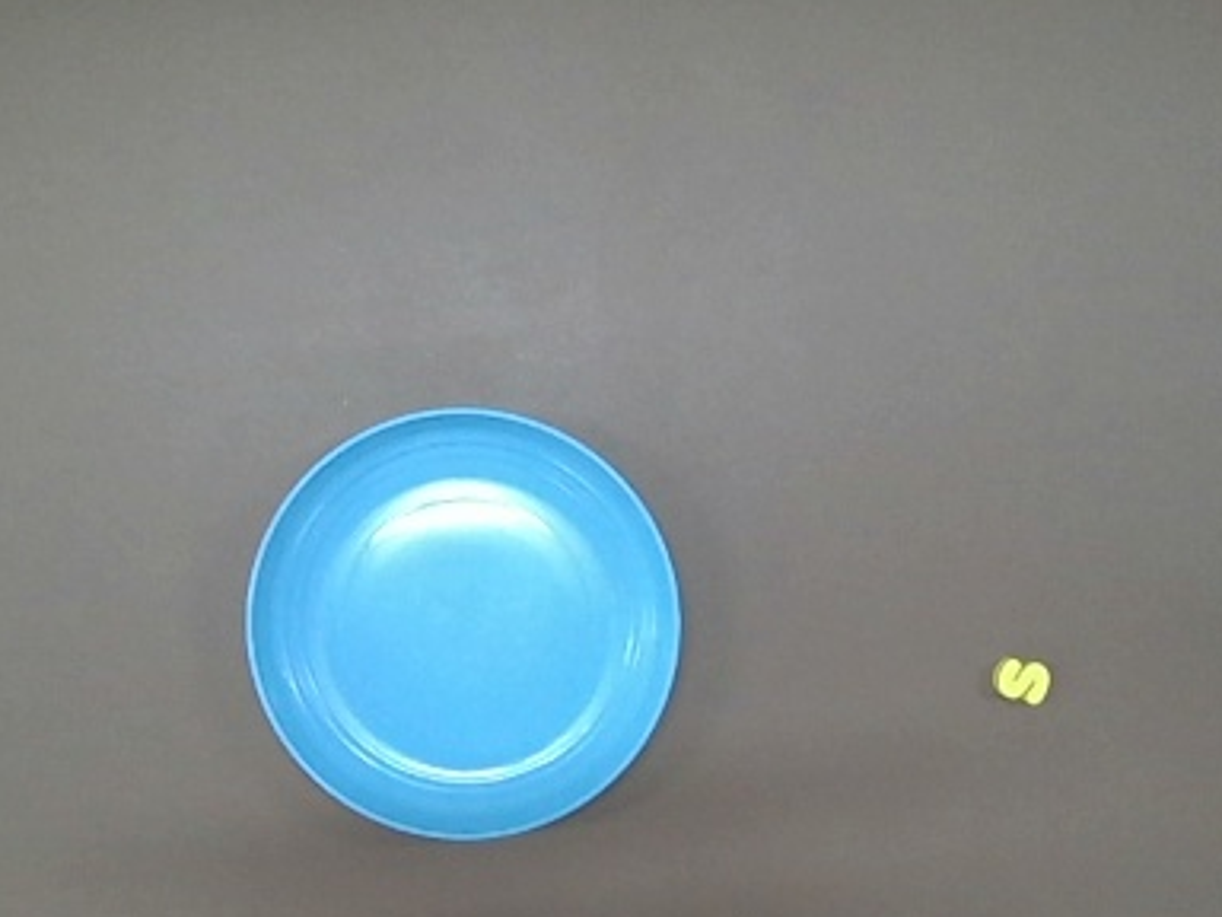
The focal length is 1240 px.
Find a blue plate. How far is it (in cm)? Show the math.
Position in the image: (459, 606)
Opposite edges: (249, 625), (679, 625)
Span in the image = 679 - 249 = 430 px
True span ≈ 19.7 cm
Distance = focal length * true span / span in the image = 1240 * 19.7 / 430 = 56.8 cm
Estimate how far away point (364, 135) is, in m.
0.566
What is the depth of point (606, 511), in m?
0.574
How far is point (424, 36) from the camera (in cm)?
56.2
